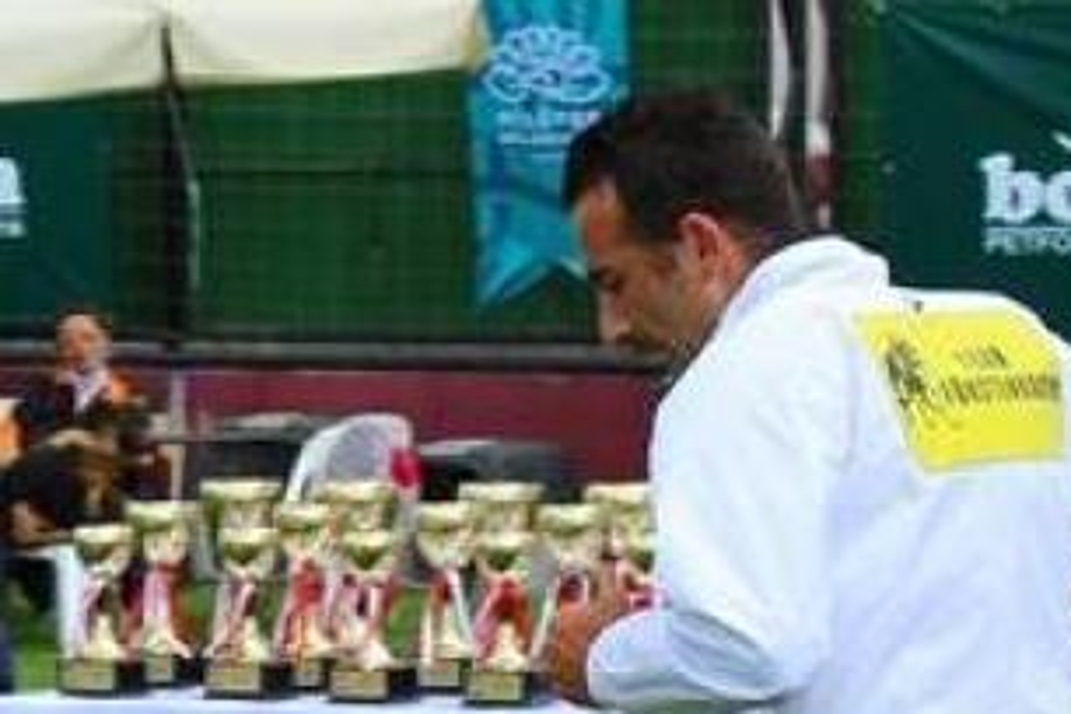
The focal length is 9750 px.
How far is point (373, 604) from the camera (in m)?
19.423
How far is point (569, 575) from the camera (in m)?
19.017
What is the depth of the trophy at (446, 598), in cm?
1930.2
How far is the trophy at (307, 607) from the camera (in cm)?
1948.3
